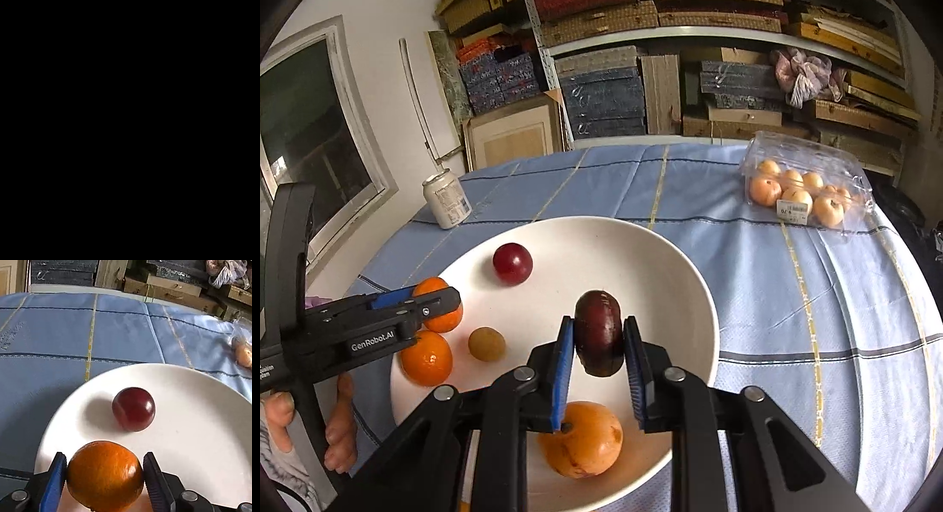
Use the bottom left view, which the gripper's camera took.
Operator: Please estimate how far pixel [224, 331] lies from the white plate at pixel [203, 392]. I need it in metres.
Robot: 0.317
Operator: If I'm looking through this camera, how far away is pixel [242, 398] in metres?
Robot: 0.226
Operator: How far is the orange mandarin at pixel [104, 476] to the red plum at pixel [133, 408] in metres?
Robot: 0.080
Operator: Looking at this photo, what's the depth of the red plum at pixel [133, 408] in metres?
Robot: 0.171
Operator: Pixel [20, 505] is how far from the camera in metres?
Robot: 0.063
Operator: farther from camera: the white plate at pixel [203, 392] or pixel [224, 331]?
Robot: pixel [224, 331]
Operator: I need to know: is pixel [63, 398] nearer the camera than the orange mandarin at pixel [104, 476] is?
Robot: No.
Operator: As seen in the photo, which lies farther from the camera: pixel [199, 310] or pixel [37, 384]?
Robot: pixel [199, 310]
